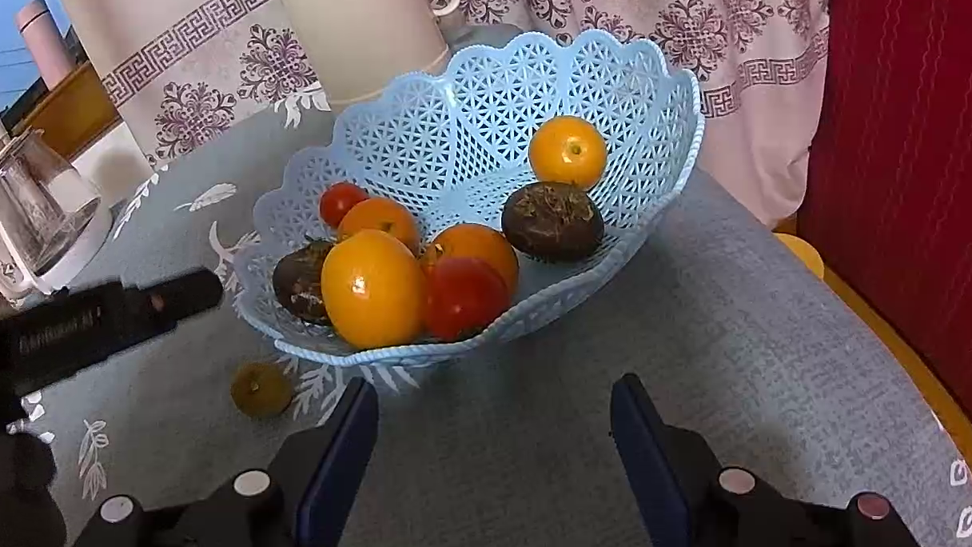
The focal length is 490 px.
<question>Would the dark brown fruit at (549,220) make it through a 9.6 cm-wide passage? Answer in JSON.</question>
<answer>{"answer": true}</answer>
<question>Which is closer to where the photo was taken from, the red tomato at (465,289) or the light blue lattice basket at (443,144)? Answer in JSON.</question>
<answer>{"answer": "red tomato"}</answer>
